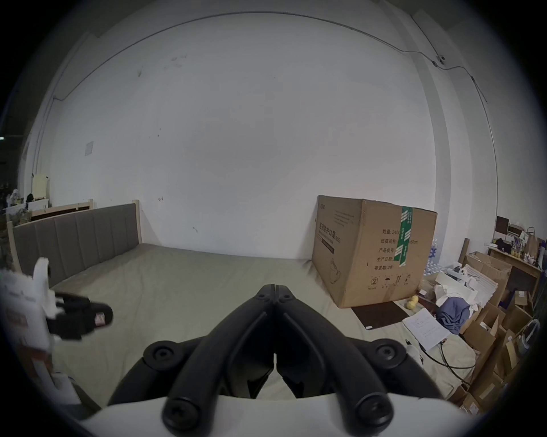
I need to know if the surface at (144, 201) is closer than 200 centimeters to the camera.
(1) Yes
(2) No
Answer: (1)
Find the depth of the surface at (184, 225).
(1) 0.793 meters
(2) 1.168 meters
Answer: (2)
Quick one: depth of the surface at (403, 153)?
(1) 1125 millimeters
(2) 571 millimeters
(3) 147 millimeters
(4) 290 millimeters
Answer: (1)
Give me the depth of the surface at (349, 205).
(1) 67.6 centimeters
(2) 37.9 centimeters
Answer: (1)
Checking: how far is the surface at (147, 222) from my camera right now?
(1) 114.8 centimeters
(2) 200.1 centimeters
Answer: (1)
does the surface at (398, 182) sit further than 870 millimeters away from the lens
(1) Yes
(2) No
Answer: (1)
